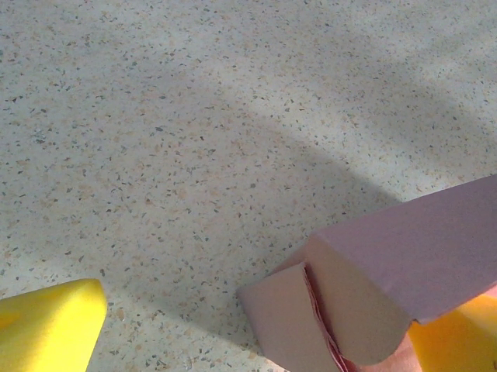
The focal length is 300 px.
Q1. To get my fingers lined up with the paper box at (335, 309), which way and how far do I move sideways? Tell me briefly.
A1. Maybe 1.0 inches right.

